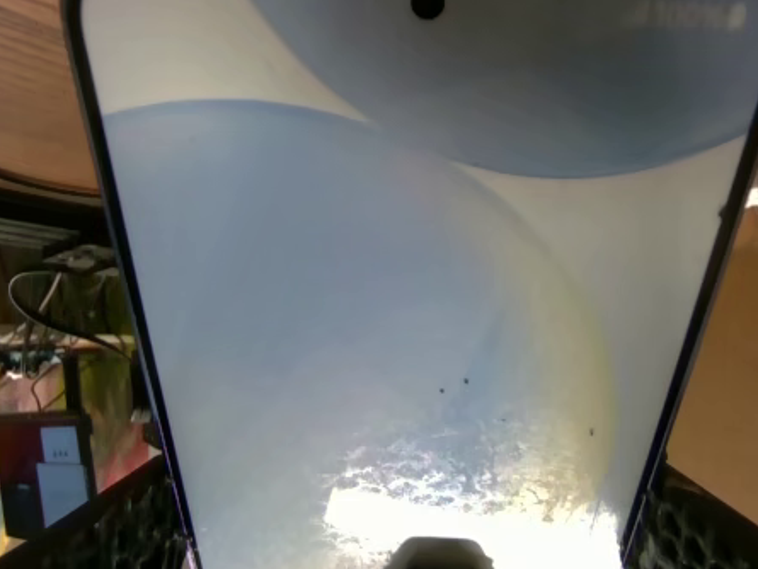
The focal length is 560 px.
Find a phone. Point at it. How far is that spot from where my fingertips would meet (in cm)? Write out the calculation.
Where the fingertips would meet: at (413, 486), depth ≈ 9.5 cm
Phone: at (426, 167), depth ≈ 6.4 cm
Forward = object depth − fingertip depth = 6.4 − 9.5 = -3.1 cm
Right of the fingertips ≈ 0.2 cm
Down from the fingertips ≈ -4.8 cm
Straight-line distance = √(forward² + right² + down²) = √((-3.1)² + 0.2² + (-4.8)²) = 5.7 cm
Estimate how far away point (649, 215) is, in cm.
6.5
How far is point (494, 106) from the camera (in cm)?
6.1
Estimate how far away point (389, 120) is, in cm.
6.2
